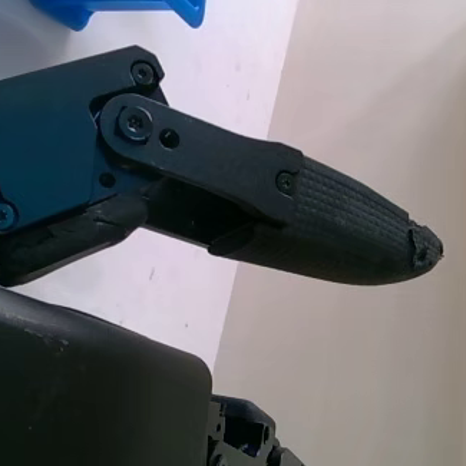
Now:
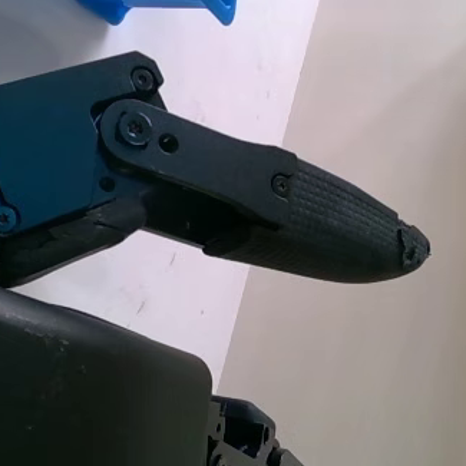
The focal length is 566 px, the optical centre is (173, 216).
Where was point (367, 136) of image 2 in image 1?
[352, 134]
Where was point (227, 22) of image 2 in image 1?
[196, 24]
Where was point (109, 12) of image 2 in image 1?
[71, 17]
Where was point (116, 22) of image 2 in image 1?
[79, 27]
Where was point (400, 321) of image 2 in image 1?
[391, 323]
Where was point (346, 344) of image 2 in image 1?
[336, 348]
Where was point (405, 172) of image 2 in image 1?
[391, 170]
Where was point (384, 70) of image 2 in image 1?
[367, 67]
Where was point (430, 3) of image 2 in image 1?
out of view
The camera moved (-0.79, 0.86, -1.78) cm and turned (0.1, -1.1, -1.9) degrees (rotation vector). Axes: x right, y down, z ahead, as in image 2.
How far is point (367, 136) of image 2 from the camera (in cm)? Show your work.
In image 1: (352, 134)
Lens distortion: small
Without the rotation = (352, 134) rotated by (-0.1, 1.1, 1.9) degrees = (367, 141)
Parallax in y = 141 - 136 = 5 px, too small to triangulate
Depth by eye ~ 71.8 cm
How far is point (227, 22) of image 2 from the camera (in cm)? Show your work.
In image 1: (196, 24)
Lens distortion: small
Without the rotation = (196, 24) rotated by (-0.1, 1.1, 1.9) degrees = (213, 26)
Parallax in x = 213 - 227 = -14 px
Pixels from centre = 213 - 173 = 40 px
Depth = (focal length * move right - pixels from centre * move ahead) / parallax = (566 * (-0.79) - 40 * (-1.78)) / (-14) = (-447.14 - (-71.2)) / (-14) = -375.94 / (-14) = 26.9 cm
